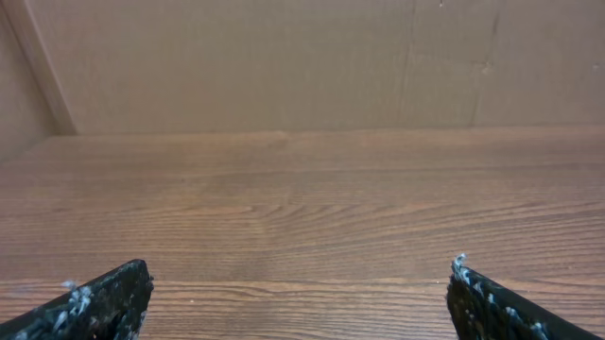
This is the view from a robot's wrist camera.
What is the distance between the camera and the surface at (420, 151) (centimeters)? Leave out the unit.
52.4
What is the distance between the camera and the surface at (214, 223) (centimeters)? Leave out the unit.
37.9
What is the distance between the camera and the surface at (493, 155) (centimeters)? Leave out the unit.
50.1
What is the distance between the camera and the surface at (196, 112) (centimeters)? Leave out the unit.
61.8
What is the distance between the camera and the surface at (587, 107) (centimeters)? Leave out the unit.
59.0
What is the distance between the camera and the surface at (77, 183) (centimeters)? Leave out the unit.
47.2
